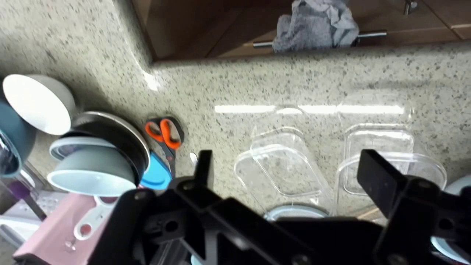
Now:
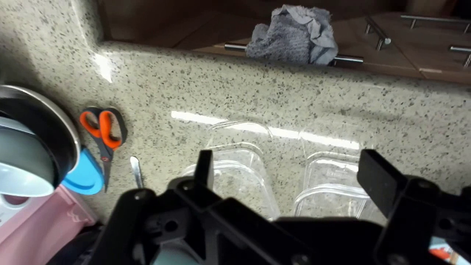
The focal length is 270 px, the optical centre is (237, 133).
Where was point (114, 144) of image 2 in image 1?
[175, 145]
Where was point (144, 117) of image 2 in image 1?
[195, 119]
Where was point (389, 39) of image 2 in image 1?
[415, 3]
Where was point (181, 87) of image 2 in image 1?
[222, 89]
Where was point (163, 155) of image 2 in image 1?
[216, 148]
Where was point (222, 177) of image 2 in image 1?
[270, 160]
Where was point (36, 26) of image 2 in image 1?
[101, 62]
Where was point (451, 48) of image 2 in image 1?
out of view
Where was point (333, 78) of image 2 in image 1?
[356, 58]
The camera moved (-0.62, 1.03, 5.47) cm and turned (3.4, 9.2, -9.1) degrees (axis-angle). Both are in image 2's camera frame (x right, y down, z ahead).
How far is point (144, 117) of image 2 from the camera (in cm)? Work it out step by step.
Same point in image 1: (195, 119)
Lens distortion: small
With the camera's turn undone = (195, 119) rotated by (-3.4, -9.2, 9.1) degrees = (151, 125)
Disparity in y = 125 - 117 = 8 px, too small to triangulate
Estimated depth ≈ 41.4 cm
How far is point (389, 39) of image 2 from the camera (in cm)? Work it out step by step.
Same point in image 1: (415, 3)
Lens distortion: small
With the camera's turn undone = (415, 3) rotated by (-3.4, -9.2, 9.1) degrees = (370, 56)
Disparity in x = 370 - 389 = -19 px
Pixels from centre = 370 - 237 = 133 px
Depth = (focal length · move right - pixels from centre · move ahead) / disparity = (270 · (-0.62) - 133 · 5.47) / (-19) = (-167.4 - 727.51) / (-19) = -894.91 / (-19) = 47.1 cm
